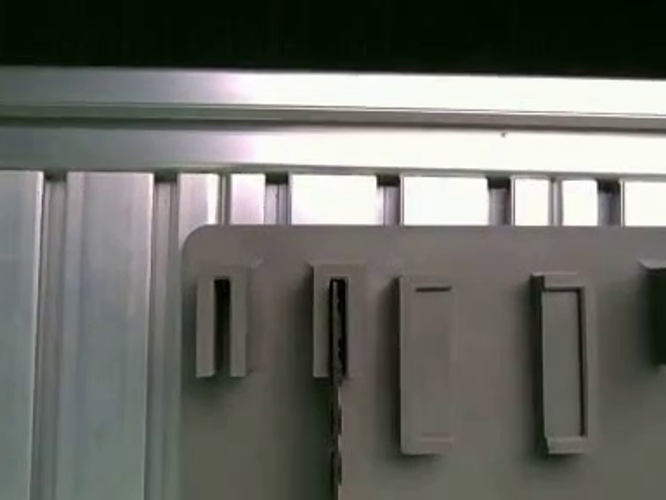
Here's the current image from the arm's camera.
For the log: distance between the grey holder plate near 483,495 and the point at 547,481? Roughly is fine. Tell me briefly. 2 cm
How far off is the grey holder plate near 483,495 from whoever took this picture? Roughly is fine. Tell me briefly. Maybe 23 cm.
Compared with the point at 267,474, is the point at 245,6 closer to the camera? no
